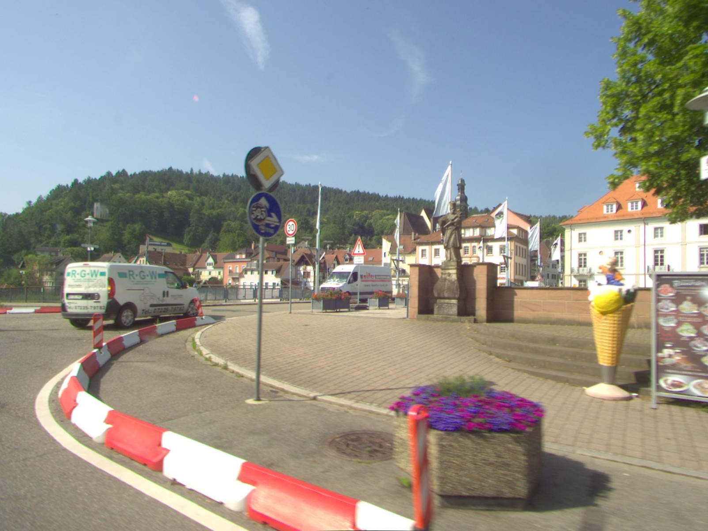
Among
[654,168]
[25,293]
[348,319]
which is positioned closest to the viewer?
[654,168]

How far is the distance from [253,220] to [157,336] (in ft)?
22.7

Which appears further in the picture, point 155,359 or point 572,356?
point 155,359

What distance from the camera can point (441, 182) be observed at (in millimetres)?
27475

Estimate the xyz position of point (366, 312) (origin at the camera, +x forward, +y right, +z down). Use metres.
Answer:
(16.41, 0.48, 1.70)

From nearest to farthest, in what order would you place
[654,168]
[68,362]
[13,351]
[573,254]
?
[654,168], [68,362], [13,351], [573,254]

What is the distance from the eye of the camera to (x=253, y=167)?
222 inches

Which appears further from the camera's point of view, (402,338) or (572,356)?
(402,338)

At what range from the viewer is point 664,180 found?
8.14 m

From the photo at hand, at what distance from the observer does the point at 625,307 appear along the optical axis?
588 cm

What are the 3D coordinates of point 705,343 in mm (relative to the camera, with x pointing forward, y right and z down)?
(5377, 4481, 951)

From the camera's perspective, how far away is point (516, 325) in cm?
1115

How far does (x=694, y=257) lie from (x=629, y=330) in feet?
188

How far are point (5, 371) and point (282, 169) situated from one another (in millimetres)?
5441

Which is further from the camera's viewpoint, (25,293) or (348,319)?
(25,293)

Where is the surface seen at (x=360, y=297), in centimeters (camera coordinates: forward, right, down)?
(2986, 49, 209)

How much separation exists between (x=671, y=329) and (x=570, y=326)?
5.53 meters

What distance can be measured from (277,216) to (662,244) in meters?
60.7

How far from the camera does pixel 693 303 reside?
18.0ft

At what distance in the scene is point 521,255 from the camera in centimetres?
7788

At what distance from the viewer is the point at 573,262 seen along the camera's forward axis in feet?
196

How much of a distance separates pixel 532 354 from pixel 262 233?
18.3 feet

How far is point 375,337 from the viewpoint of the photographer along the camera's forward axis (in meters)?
10.2
